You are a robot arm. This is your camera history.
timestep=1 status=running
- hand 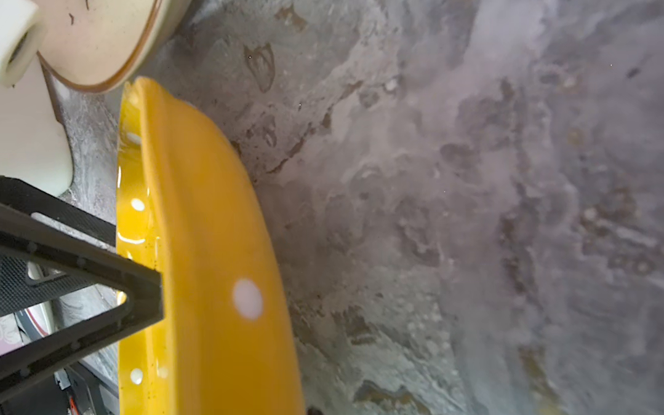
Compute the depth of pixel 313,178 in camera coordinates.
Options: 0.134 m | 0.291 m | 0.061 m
0.134 m
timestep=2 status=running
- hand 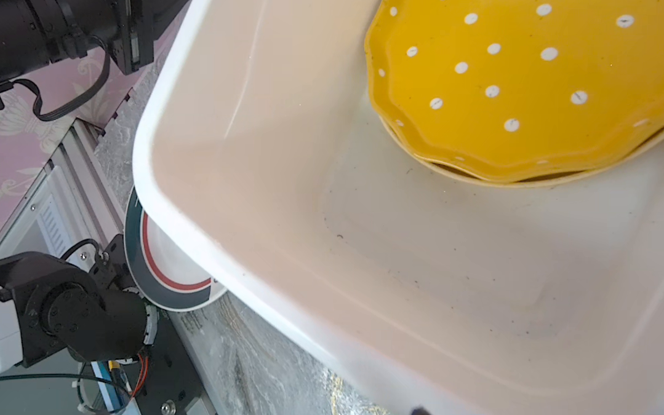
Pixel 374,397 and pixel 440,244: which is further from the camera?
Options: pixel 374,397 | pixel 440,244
pixel 440,244
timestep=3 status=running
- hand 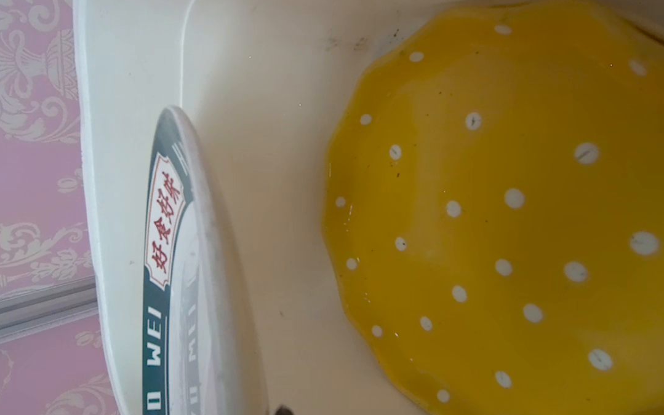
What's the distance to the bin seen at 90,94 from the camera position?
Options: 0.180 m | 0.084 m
0.180 m
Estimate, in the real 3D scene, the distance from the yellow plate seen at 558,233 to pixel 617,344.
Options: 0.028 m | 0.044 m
0.044 m
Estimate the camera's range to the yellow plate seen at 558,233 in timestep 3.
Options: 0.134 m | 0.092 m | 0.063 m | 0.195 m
0.195 m
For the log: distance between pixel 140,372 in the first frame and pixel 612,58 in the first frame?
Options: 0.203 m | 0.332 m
0.203 m
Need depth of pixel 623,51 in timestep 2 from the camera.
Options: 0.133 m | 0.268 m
0.268 m
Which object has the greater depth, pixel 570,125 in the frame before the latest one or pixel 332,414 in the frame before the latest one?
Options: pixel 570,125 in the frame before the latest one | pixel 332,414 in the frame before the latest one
pixel 332,414 in the frame before the latest one
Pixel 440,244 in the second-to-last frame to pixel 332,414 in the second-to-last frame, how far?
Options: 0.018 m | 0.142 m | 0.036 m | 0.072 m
0.142 m
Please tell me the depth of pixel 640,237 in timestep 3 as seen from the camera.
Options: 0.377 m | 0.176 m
0.176 m
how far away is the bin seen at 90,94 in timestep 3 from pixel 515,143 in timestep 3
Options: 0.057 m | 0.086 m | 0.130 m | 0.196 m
0.196 m
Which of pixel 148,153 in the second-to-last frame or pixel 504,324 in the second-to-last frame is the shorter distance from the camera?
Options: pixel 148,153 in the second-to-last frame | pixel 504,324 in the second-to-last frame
pixel 148,153 in the second-to-last frame
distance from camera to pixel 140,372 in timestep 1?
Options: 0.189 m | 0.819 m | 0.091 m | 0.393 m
0.189 m
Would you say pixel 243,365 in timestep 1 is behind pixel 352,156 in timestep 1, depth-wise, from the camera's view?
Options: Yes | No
No
